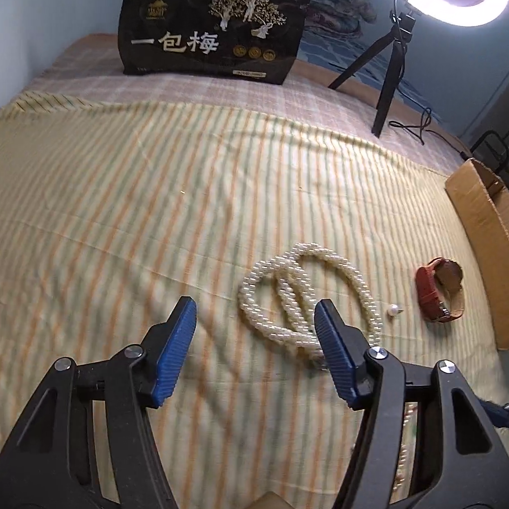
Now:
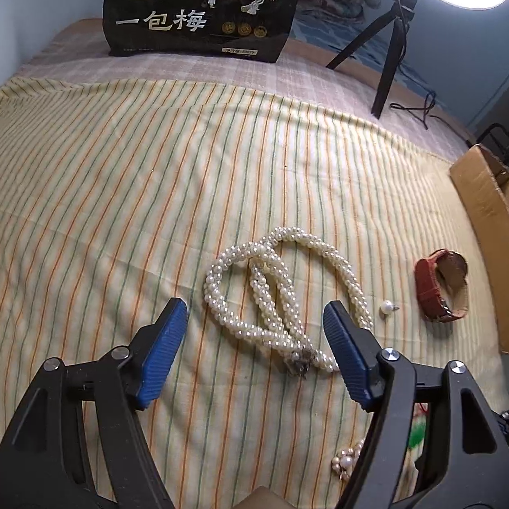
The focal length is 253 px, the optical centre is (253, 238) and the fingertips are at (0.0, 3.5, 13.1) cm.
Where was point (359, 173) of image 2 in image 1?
[364, 191]
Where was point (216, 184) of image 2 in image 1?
[242, 205]
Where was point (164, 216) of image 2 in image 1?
[199, 235]
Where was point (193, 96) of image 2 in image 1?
[213, 120]
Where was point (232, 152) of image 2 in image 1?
[253, 175]
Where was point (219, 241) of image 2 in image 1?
[249, 257]
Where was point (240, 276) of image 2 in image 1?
[268, 286]
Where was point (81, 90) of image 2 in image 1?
[103, 109]
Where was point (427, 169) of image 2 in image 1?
[424, 184]
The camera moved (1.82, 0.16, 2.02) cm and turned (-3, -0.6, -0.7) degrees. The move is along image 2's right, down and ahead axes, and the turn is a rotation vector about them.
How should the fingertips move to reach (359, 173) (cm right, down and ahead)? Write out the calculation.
In image 1: (364, 191)
Lens distortion: too large to triangulate
Depth ≈ 20.0 cm
Right of the camera ≈ 9.2 cm
Down from the camera ≈ -5.7 cm
From the fingertips = (right, down, depth) − fingertips = (9.2, -5.7, 20.0) − (0.0, 3.5, 13.1) = (9.2, -9.2, 6.9) cm
Between the fingers? no
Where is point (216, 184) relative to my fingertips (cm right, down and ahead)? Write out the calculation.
In image 1: (242, 205)
Lens distortion: small
Corrected for the turn = (242, 205) rotated by (3, 0.6, 0.7) degrees = (245, 191)
Disparity in x = 245 − 216 = 29 px
Pixels from centre = 245 − 253 = -8 px
Depth = (focal length × move right − pixels from centre × move ahead) ÷ disparity = (253 × 1.82 − (-8) × 2.02) ÷ 29 = (460.46 − (-16.16)) ÷ 29 = 476.62 ÷ 29 = 16.4 cm
Right of the camera = (x − centre x) × depth ÷ focal length = (216 − 253) × 16.4 ÷ 253 = -2.4 cm
Down from the camera = (y − centre y) × depth ÷ focal length = (184 − 238) × 16.4 ÷ 253 = -3.5 cm
From the fingertips = (right, down, depth) − fingertips = (-2.4, -3.5, 16.4) − (0.0, 3.5, 13.1) = (-2.4, -7.0, 3.3) cm
Between the fingers? no
